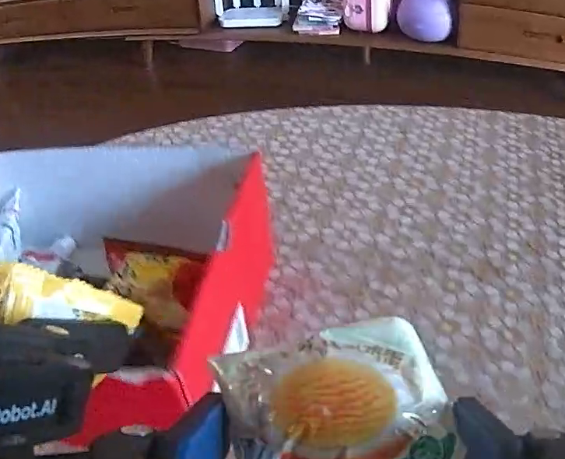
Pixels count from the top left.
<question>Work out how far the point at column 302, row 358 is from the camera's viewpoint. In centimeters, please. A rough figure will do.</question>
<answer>about 14 centimeters</answer>
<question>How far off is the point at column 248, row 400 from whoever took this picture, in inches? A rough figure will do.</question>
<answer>about 5 inches</answer>
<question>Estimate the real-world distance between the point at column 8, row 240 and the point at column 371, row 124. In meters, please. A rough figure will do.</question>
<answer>about 0.42 meters</answer>
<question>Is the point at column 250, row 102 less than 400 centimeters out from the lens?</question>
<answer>yes</answer>
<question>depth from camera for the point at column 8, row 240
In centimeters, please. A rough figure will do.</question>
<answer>about 46 centimeters</answer>
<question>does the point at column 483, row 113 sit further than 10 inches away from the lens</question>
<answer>yes</answer>
